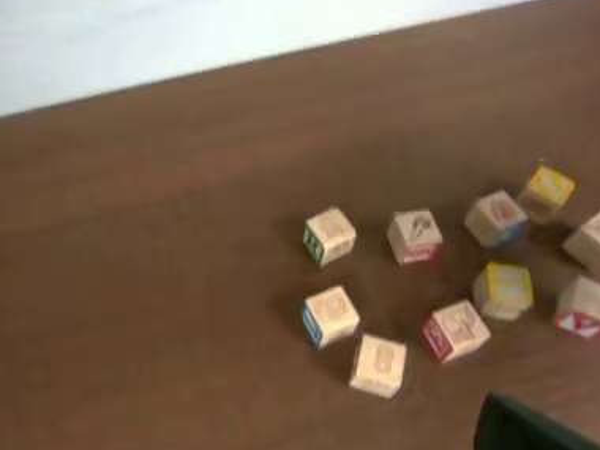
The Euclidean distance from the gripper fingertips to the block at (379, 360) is 11.1 inches.
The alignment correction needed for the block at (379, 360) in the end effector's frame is 4.1 inches to the right and 6.1 inches down.
